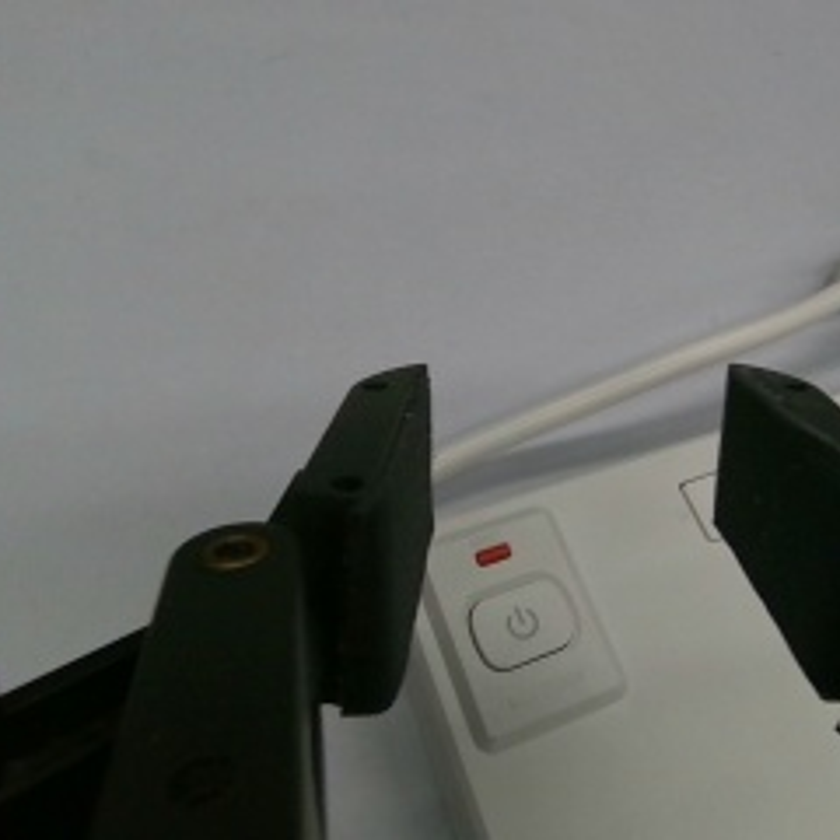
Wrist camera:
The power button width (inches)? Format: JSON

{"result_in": 0.7}

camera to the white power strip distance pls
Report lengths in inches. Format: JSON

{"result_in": 5.4}

